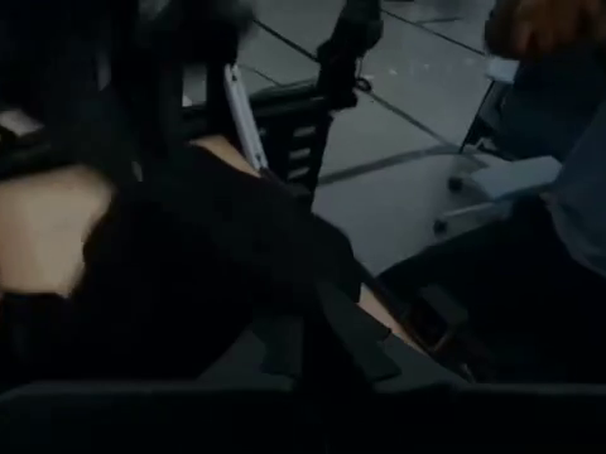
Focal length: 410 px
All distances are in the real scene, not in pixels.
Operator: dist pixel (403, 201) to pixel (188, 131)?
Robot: 156.2 centimetres
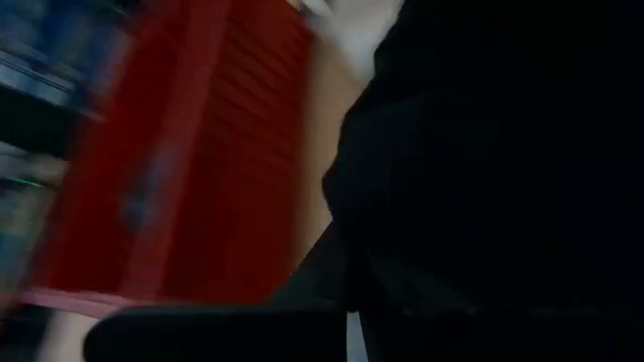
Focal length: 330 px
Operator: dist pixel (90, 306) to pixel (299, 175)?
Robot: 34.1 centimetres
